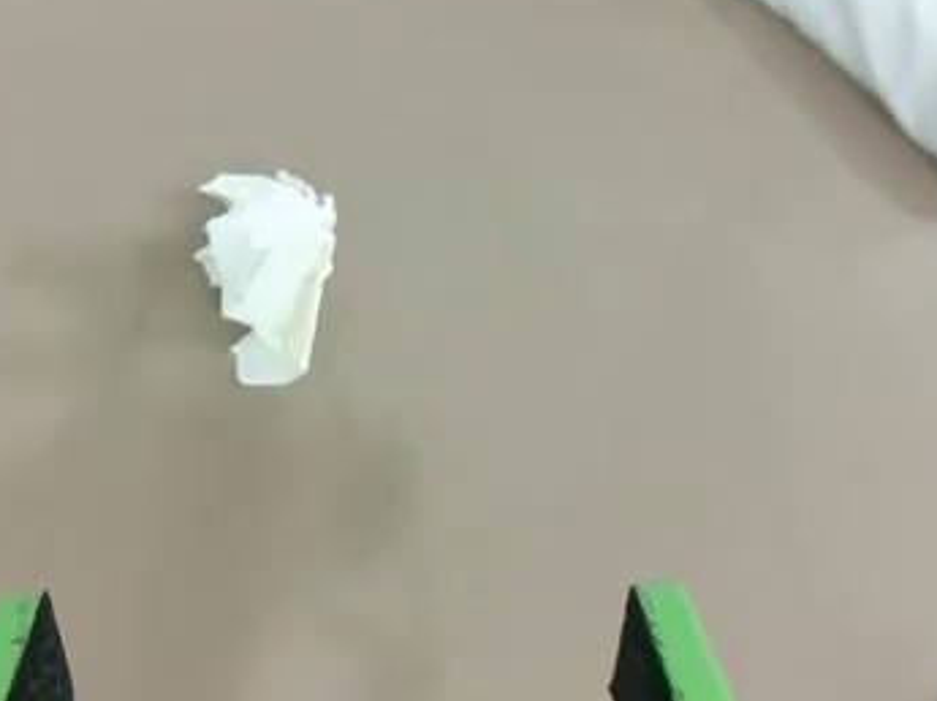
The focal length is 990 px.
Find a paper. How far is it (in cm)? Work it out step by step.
Location: (264, 256)
Opposite edges: (254, 385), (270, 176)
Size in the image = sqrt((270 - 254)^2 + (385 - 176)^2) = 210 px
Real size ≈ 7.5 cm
Distance = focal length * real size / size in the image = 990 * 7.5 / 210 = 35.4 cm
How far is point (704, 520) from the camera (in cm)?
39.7
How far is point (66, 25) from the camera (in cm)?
35.2
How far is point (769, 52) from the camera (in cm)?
41.9
